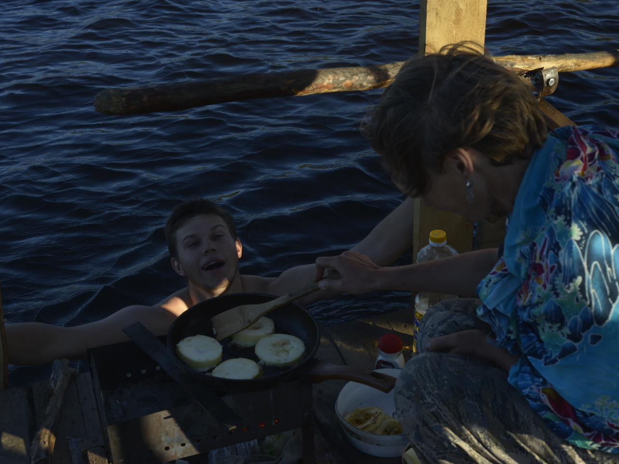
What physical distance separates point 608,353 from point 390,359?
1299 mm

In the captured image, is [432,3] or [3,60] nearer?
[432,3]

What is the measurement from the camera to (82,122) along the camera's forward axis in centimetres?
719

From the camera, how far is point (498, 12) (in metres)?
10.1

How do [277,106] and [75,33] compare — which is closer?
[277,106]

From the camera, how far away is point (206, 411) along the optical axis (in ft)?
6.51

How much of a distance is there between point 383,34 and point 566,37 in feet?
9.24

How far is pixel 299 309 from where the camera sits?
8.52 feet

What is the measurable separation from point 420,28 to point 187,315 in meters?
1.71

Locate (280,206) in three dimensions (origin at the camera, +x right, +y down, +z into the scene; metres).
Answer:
(-0.28, -0.24, 5.65)

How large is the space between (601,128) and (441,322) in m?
0.87

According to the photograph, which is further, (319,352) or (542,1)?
(542,1)

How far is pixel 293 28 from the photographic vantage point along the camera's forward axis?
9.73 meters

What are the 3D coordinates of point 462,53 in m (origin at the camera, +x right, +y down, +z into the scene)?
(0.43, -0.50, 1.63)

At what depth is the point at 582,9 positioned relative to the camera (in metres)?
10.3

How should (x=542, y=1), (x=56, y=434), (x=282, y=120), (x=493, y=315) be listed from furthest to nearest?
(x=542, y=1)
(x=282, y=120)
(x=56, y=434)
(x=493, y=315)

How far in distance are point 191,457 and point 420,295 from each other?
1.40 metres

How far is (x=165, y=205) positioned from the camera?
18.6 feet

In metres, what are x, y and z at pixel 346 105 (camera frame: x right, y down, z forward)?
(0.49, -1.68, 7.69)

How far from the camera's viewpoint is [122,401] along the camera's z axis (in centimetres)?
231

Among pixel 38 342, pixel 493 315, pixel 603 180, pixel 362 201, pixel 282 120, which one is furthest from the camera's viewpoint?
pixel 282 120

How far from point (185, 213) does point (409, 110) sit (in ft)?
6.57

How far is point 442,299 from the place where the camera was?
10.3 ft
